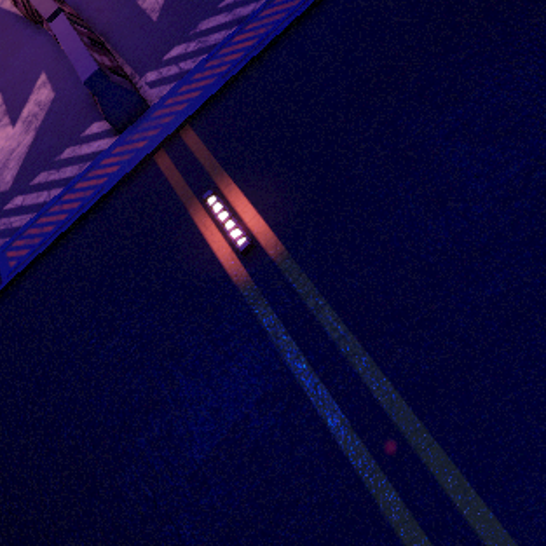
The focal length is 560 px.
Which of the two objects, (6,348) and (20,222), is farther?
(20,222)

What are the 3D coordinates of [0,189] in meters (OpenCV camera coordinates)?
(-4.50, -1.29, 10.21)

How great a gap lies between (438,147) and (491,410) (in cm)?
278

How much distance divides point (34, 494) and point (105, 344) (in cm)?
181

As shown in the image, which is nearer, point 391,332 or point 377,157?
point 391,332

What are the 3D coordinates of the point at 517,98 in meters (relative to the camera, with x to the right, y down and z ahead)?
(2.35, -1.62, 5.41)

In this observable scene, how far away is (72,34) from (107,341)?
5.24 meters

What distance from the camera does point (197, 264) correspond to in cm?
659

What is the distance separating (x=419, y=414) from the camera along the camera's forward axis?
13.9ft

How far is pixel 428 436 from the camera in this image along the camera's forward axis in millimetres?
4112

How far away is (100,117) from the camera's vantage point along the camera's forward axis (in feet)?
31.6

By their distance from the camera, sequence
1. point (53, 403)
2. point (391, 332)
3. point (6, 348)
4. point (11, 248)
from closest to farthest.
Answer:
1. point (391, 332)
2. point (53, 403)
3. point (6, 348)
4. point (11, 248)

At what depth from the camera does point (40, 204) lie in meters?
9.22

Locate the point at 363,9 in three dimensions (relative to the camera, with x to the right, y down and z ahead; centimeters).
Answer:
(118, -319, 742)

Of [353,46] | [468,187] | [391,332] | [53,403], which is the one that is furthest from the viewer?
[353,46]

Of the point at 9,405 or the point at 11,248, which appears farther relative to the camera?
the point at 11,248

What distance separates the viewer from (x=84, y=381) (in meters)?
6.57

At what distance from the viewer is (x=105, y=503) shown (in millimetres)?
5462

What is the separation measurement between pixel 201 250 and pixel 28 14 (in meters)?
8.97

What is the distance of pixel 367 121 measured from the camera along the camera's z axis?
6336mm

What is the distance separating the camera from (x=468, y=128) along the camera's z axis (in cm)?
553

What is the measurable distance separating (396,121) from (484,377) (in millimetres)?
3102

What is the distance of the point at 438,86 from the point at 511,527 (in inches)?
176
